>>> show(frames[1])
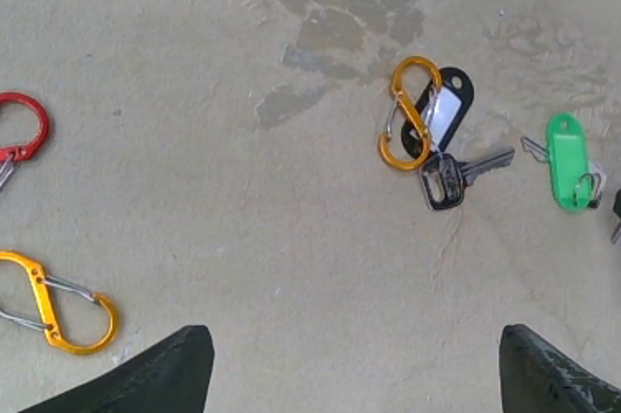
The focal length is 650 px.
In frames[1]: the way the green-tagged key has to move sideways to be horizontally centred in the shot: left.
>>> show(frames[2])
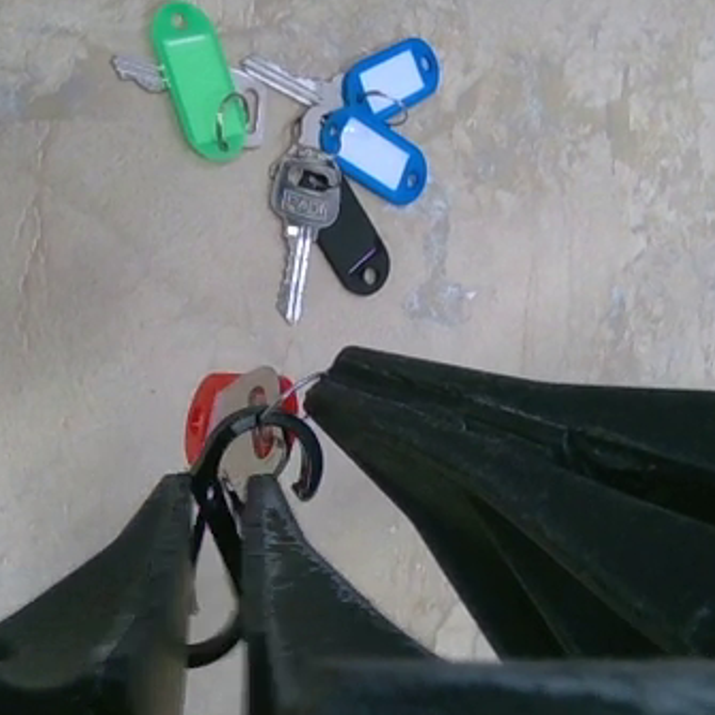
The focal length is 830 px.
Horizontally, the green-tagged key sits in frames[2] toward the left.
